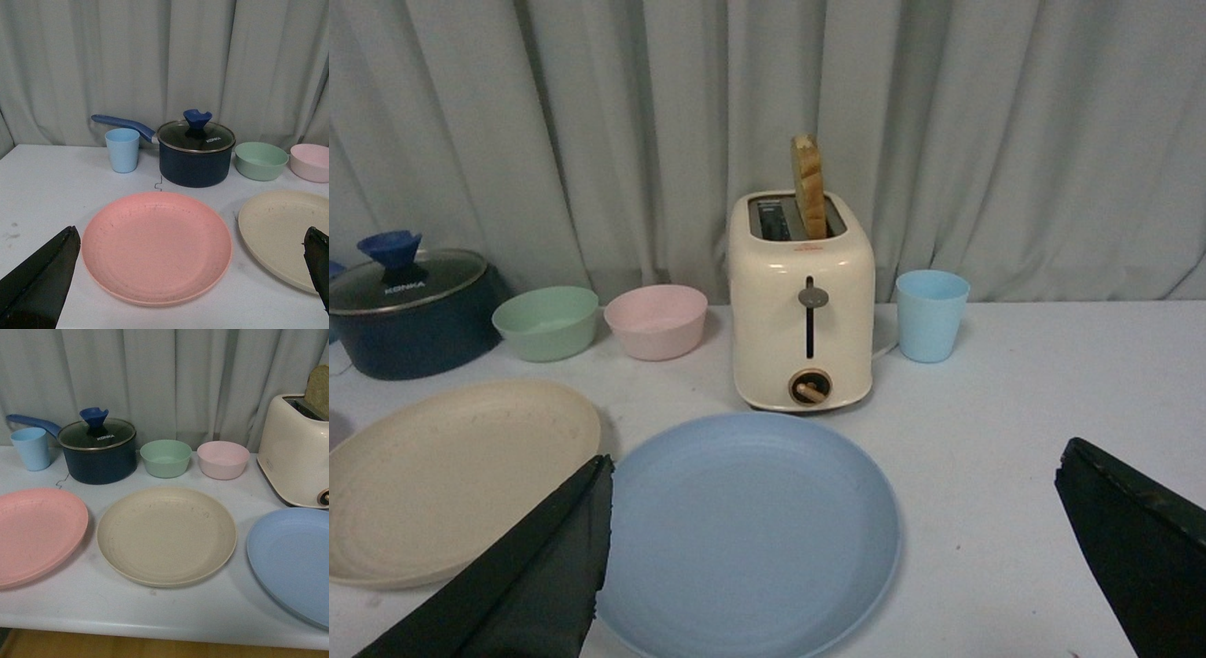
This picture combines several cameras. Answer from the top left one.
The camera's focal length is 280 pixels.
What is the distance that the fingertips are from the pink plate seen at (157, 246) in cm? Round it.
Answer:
Approx. 35 centimeters
